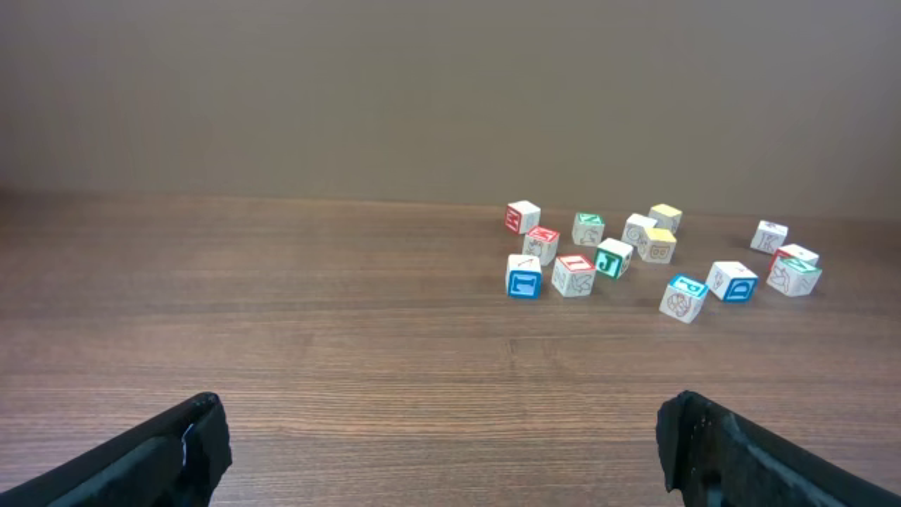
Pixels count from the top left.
How wide do my fingers need to spread to hold the white cube located at x=573, y=268 in inches? Answer: approximately 1.6 inches
